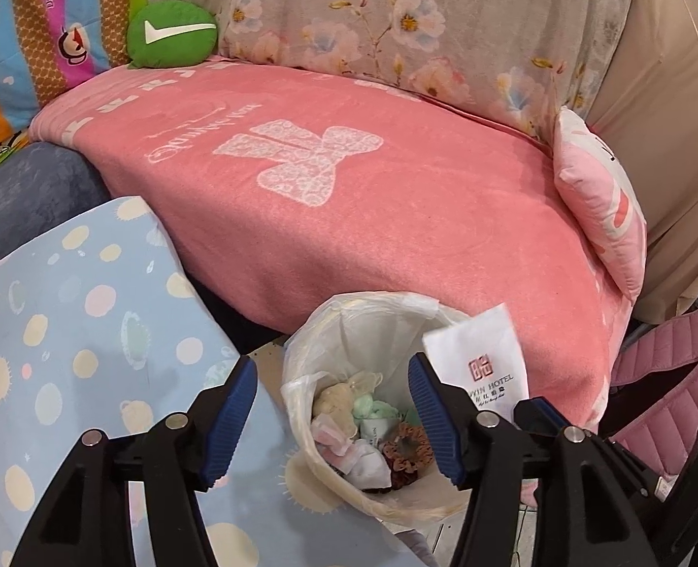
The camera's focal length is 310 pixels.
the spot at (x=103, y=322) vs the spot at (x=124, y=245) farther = the spot at (x=124, y=245)
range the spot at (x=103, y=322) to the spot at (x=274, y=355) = 31.9 cm
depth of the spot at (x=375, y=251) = 36.3 cm
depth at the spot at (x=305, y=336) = 29.5 cm
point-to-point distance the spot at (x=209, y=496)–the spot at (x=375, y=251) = 30.9 cm
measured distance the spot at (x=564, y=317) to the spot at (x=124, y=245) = 60.9 cm
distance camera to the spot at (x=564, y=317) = 35.5 cm
